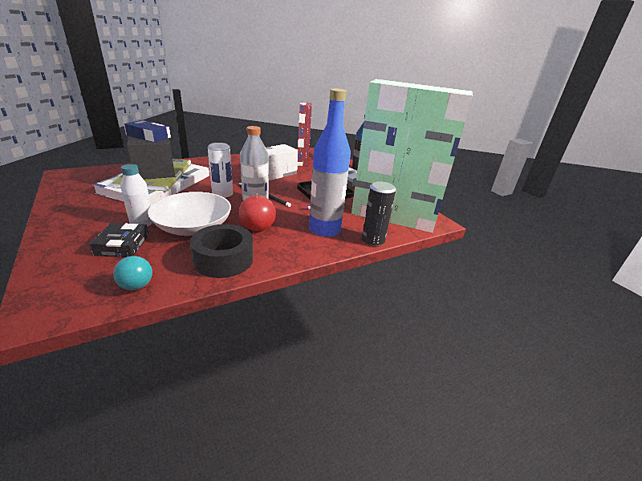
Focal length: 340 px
From where this photo was taken, how far away is the bottle seen at (135, 196)? Report lengths in cm. No need to be exact. Don't use digits.
Seventy centimetres
What's the z-distance of the spot at (255, 410) from the camera? Report lengths in cm. No need to be exact. Don't use digits.
One hundred nine centimetres
Looking at this photo, what's the depth of the box seen at (147, 131)? Report lengths in cm. No need to be exact. Don't use digits.
Eighty-three centimetres
Any idea how far the box seen at (147, 131) is from the bottle seen at (135, 196)? Report lengths in cm. No need to be exact. Don't use digits.
Twenty-two centimetres
Relative to the camera, is the spot at (78, 390) nearer than the bowl seen at (188, 212)?
No
